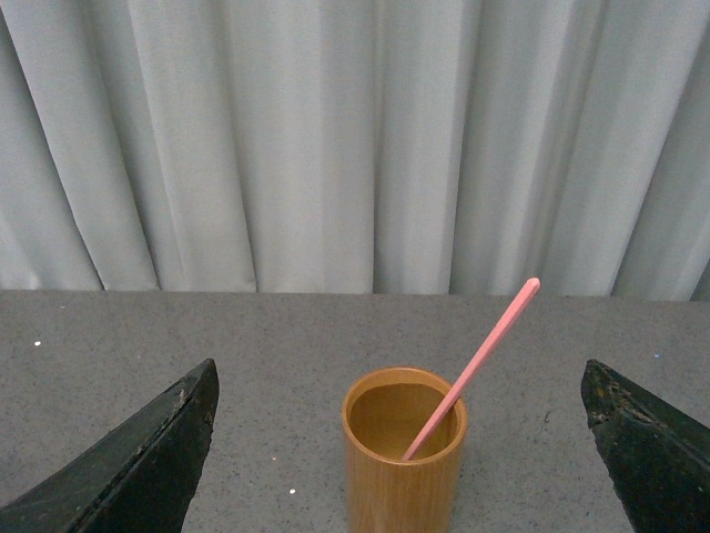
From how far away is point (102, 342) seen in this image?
1.782 feet

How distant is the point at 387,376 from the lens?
1.048 ft

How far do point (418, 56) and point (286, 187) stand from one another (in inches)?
8.80

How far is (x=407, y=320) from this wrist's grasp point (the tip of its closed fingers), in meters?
0.49

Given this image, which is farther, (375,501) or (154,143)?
(154,143)

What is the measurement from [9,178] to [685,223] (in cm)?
89.9

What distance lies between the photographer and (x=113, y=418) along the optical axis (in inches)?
17.51

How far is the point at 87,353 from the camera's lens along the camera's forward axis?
526 mm

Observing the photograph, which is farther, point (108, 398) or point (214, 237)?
point (214, 237)

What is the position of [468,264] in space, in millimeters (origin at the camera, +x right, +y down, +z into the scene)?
(168, -11, 656)

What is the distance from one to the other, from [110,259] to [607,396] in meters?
0.65

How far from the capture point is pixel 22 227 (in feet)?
1.93

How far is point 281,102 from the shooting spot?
0.52 metres

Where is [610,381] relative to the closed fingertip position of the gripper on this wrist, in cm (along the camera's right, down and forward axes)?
(4.4, 0.0, -1.1)

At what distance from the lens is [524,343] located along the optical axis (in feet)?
1.78

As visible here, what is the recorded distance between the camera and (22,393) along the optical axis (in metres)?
0.47

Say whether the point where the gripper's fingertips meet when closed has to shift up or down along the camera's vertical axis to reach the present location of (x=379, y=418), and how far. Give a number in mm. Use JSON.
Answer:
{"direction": "down", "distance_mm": 88}

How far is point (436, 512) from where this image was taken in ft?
0.97

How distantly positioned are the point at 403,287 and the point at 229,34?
15.62 inches

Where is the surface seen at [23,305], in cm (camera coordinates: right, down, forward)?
(-46.1, 4.7, 60.8)

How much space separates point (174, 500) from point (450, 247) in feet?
1.84

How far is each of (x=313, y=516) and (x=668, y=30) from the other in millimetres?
610

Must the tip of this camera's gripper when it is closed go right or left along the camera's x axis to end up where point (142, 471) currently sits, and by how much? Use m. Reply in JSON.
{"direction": "left", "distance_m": 0.042}

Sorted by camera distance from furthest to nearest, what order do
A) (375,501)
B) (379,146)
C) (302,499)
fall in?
(379,146), (302,499), (375,501)

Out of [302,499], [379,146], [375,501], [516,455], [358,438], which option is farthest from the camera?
[379,146]

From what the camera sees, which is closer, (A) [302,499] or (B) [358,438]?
(B) [358,438]

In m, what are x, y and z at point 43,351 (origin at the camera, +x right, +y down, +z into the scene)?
(-0.378, 0.096, 0.530)
